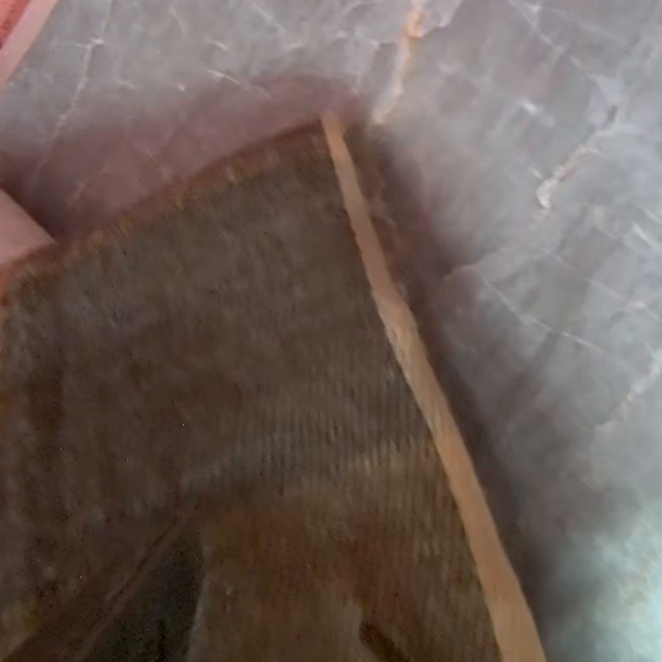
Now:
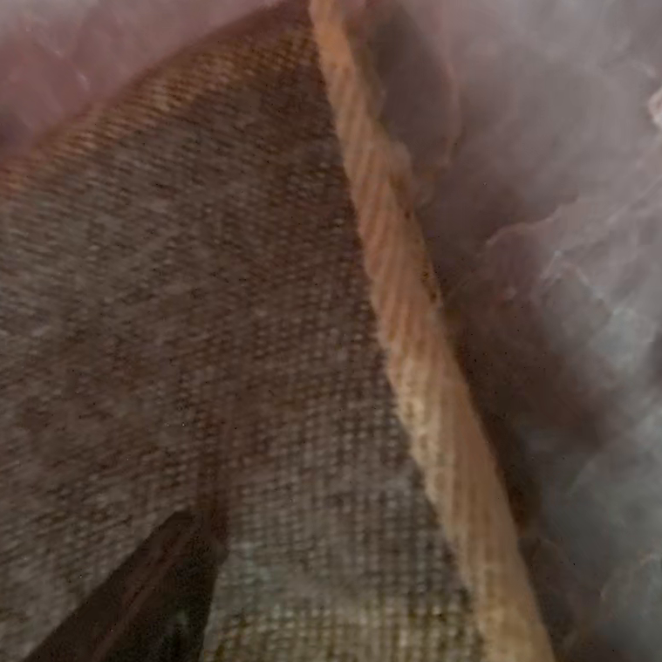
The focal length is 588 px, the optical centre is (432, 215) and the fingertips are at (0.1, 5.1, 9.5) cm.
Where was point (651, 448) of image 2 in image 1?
[546, 410]
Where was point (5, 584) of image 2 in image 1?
[112, 475]
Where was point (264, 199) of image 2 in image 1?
[298, 229]
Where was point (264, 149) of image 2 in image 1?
[298, 201]
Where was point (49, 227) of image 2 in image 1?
[149, 254]
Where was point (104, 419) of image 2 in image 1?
[188, 368]
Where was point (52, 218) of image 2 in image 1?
[151, 249]
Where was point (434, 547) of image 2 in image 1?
[410, 407]
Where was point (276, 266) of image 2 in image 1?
[306, 266]
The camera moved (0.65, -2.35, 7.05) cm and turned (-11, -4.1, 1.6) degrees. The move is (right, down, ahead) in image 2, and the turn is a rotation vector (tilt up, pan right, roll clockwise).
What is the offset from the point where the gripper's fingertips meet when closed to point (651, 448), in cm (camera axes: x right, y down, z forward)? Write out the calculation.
Same point in image 1: (546, 410)
Lens distortion: small
Corrected for the turn = (546, 410) rotated by (11, 4.1, -1.6) degrees = (588, 289)
Shift in y = 289 - 448 = -159 px
Pixels from centre = 289 - 215 = 74 px
Depth = (focal length * move down - pixels from centre * move ahead) / shift = (588 * (-2.35) - 74 * 7.05) / (-159) = (-1381.8 - 521.7) / (-159) = -1903.5 / (-159) = 12.0 cm
Right of the camera ≈ 4.5 cm
Down from the camera ≈ 4.4 cm
Offset = (right, down, depth) - fingertips = (4.5, 4.4, 12.0) - (0.1, 5.1, 9.5) = (4.4, -0.7, 2.5) cm
If I closed now, would that point be between the fingertips? no
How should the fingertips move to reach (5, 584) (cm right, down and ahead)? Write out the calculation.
Same point in image 1: (112, 475)
Lens distortion: small
Corrected for the turn = (112, 475) rotated by (11, 4.1, -1.6) degrees = (187, 350)
Shift in y = 350 - 584 = -234 px
Pixels from centre = 350 - 215 = 135 px
Depth = (focal length * move down - pixels from centre * move ahead) / shift = (588 * (-2.35) - 135 * 7.05) / (-234) = (-1381.8 - 951.75) / (-234) = -2333.55 / (-234) = 10.0 cm
Right of the camera ≈ -7.3 cm
Down from the camera ≈ 5.9 cm
Offset = (right, down, depth) - fingertips = (-7.3, 5.9, 10.0) - (0.1, 5.1, 9.5) = (-7.4, 0.8, 0.5) cm
If I closed now, would that point be between the fingertips? no
